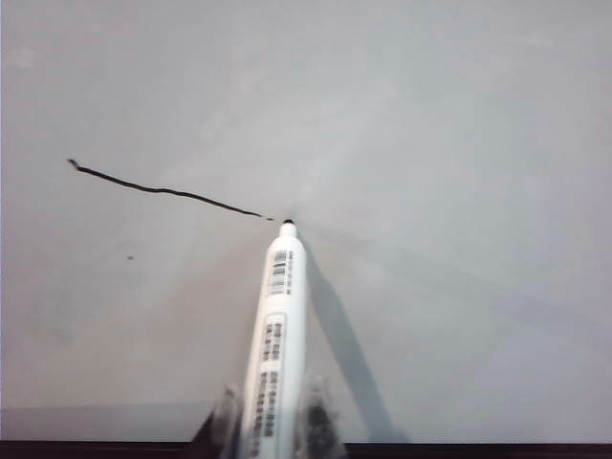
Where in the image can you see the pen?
(277, 334)

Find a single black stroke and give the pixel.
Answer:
[162, 190]

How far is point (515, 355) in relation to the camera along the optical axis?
0.205 m
